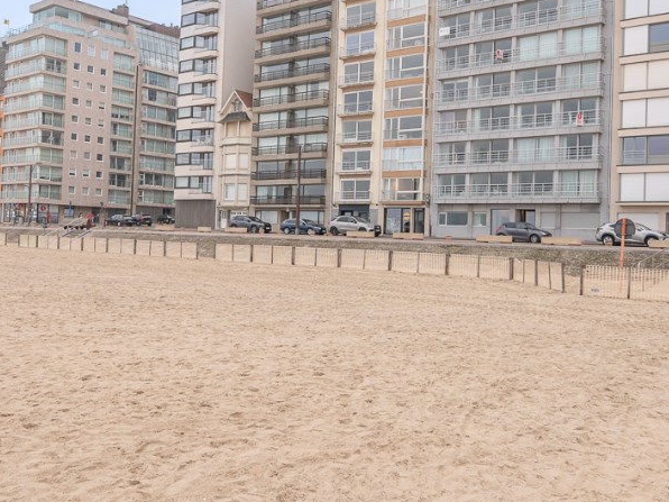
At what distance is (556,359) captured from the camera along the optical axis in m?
12.9

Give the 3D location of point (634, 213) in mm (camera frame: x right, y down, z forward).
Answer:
(21163, -2822, 52285)

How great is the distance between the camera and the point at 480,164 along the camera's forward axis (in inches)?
2381

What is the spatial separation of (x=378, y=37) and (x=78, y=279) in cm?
4937

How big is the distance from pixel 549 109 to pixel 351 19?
72.7ft

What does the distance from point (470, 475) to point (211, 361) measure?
572cm

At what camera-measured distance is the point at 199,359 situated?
11772 millimetres

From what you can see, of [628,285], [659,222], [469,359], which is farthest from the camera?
[659,222]

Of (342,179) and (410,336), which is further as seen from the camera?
(342,179)

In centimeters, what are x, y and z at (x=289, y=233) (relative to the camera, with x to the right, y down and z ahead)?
(-427, -177, 6366)

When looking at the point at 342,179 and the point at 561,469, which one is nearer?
the point at 561,469

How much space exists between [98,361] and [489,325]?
29.7 ft

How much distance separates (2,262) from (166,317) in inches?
759

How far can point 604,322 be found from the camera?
17.9 meters

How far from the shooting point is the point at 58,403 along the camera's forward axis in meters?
8.81

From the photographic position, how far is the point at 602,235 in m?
49.7

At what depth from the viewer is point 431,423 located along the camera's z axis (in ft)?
28.5

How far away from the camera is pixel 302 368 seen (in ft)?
37.5

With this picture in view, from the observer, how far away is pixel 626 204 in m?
52.5

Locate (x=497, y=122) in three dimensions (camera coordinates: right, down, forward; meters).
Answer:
(13.40, -10.85, 60.11)

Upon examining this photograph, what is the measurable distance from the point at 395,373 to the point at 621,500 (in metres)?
4.96

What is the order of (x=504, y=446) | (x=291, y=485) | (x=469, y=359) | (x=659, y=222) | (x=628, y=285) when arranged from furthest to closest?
1. (x=659, y=222)
2. (x=628, y=285)
3. (x=469, y=359)
4. (x=504, y=446)
5. (x=291, y=485)

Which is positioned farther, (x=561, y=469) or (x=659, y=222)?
(x=659, y=222)
